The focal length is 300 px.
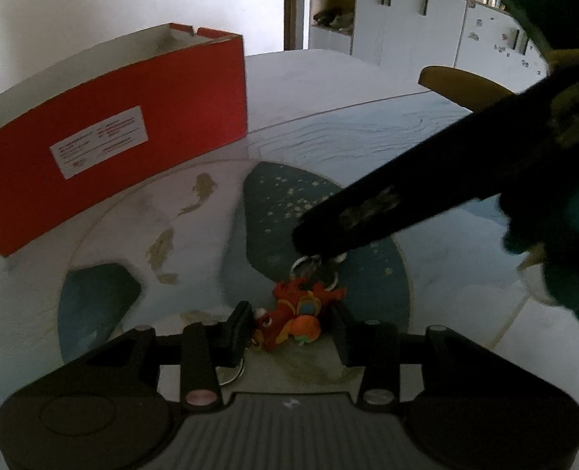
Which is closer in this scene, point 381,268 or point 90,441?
point 90,441

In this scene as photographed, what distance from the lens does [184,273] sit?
0.182 meters

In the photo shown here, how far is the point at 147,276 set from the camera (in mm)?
179

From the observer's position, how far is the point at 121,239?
0.653 ft

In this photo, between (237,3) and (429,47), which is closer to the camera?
(237,3)

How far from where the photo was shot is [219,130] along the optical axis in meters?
0.260

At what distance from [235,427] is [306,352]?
4.20 inches

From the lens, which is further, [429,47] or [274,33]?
[429,47]

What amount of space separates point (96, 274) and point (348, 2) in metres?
2.993

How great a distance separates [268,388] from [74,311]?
0.444ft

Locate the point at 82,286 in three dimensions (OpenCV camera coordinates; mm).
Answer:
(-143, 36, 171)

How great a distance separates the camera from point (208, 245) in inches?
7.78

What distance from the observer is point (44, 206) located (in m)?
0.188

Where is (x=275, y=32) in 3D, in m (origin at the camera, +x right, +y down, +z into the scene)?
(-0.058, -0.859, 1.074)

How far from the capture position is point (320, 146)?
0.280m

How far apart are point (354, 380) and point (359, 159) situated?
195mm

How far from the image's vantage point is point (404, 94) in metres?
0.387
